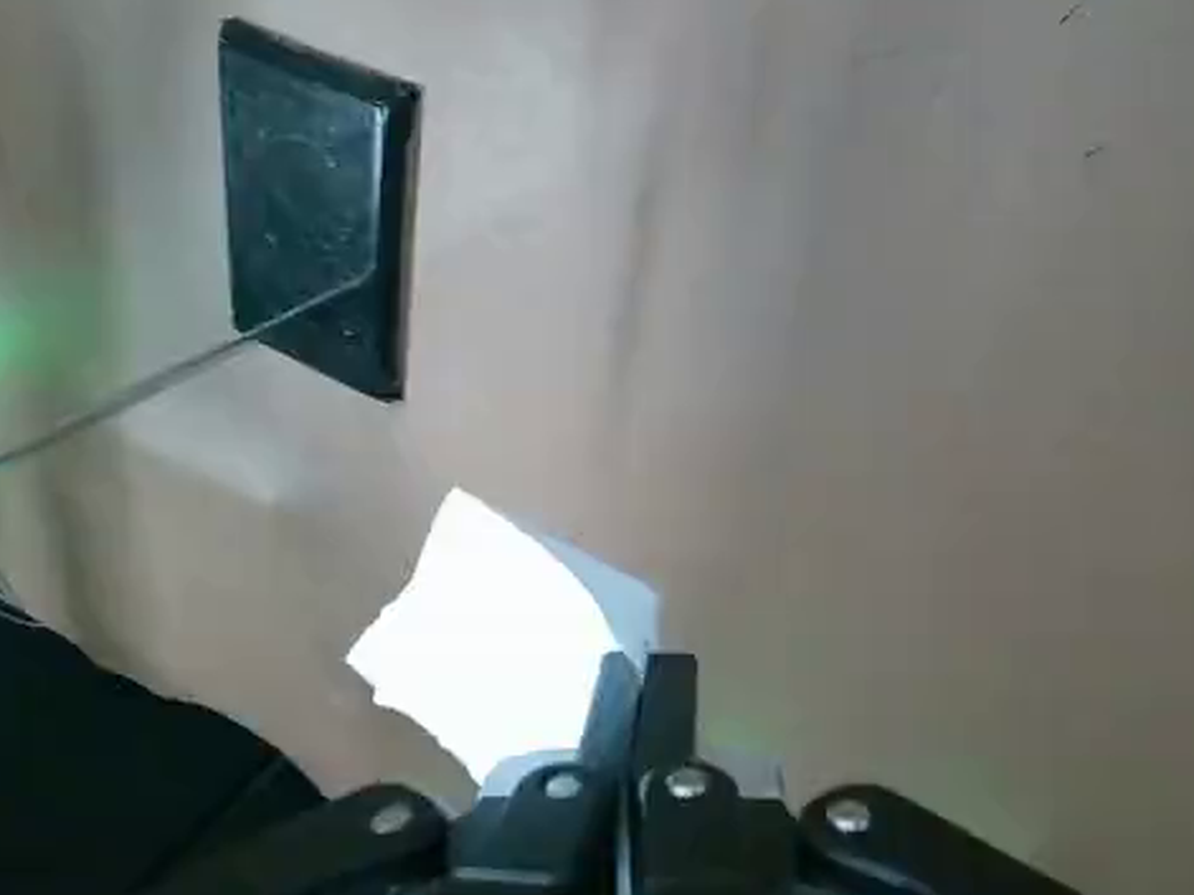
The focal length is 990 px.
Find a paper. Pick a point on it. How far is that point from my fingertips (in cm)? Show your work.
Where the fingertips would meet: pixel (654, 698), depth: about 15.6 cm
Paper: pixel (500, 622), depth: about 17.3 cm
Forward = object depth - fingertip depth = 17.3 - 15.6 = 1.7 cm
Right of the fingertips: about -2.8 cm
Down from the fingertips: about -0.7 cm
Distance = sqrt(forward^2 + right^2 + down^2) = sqrt(1.7^2 + (-2.8)^2 + (-0.7)^2) = 3.3 cm
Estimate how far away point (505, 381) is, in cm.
58.9
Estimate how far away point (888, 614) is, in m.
0.541
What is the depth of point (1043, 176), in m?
0.412
